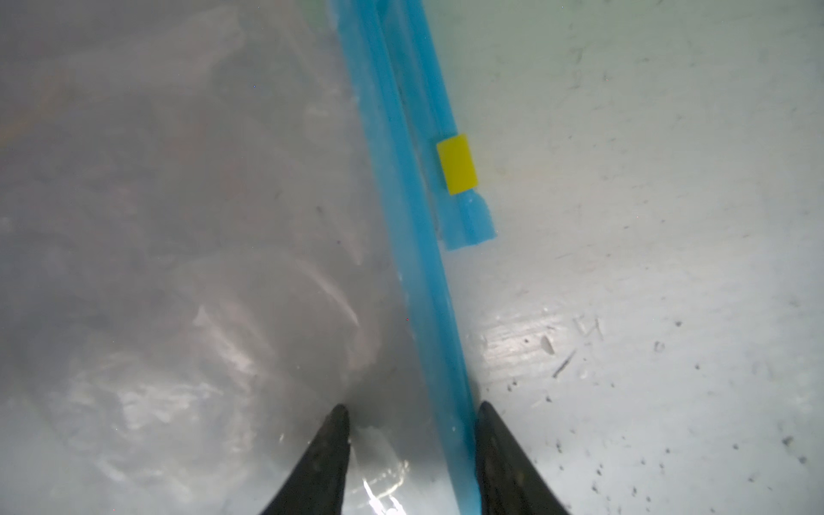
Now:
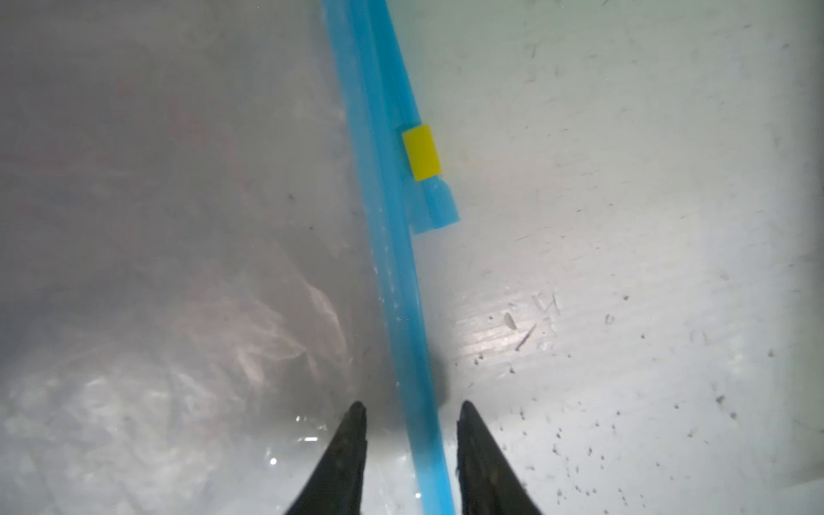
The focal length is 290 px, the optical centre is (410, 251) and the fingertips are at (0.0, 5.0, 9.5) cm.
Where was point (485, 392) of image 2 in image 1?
[518, 421]
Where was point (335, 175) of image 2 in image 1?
[359, 187]
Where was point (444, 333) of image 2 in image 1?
[475, 356]
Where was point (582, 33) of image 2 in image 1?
[636, 32]
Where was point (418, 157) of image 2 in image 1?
[453, 169]
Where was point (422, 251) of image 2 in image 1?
[455, 269]
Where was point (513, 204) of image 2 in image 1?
[556, 219]
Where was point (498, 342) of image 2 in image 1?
[534, 367]
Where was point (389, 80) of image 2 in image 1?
[420, 87]
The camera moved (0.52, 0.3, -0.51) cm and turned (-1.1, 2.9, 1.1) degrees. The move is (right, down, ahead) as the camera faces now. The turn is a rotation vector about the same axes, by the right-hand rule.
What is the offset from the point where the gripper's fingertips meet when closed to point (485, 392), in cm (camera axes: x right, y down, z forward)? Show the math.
Same point in image 1: (518, 421)
Lens distortion: small
Without the rotation = (518, 421) rotated by (1.1, -2.9, -1.1) degrees = (504, 409)
Disparity in x = 504 − 485 = 19 px
Pixels from centre = 504 − 410 = 94 px
Depth = (focal length × move right − pixels from centre × move ahead) / disparity = (290 × 0.52 − 94 × (-0.51)) / 19 = (150.8 − (-47.94)) / 19 = 198.74 / 19 = 10.5 cm
Right of the camera ≈ 2.7 cm
Down from the camera ≈ 4.8 cm
Offset = (right, down, depth) − fingertips = (2.7, 4.8, 10.5) − (0.0, 5.0, 9.5) = (2.7, -0.2, 1.0) cm
Would closing now pinch that exact spot? maybe
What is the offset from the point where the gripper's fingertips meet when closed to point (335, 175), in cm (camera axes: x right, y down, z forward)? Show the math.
Same point in image 1: (359, 187)
Lens distortion: small
Without the rotation = (359, 187) rotated by (1.1, -2.9, -1.1) degrees = (342, 182)
Disparity in x = 342 − 335 = 7 px, too small to triangulate
Depth by eye ≈ 9.0 cm
Right of the camera ≈ -2.3 cm
Down from the camera ≈ -2.2 cm
Offset = (right, down, depth) − fingertips = (-2.3, -2.2, 9.0) − (0.0, 5.0, 9.5) = (-2.3, -7.2, -0.5) cm
Would closing now pinch that exact spot? no
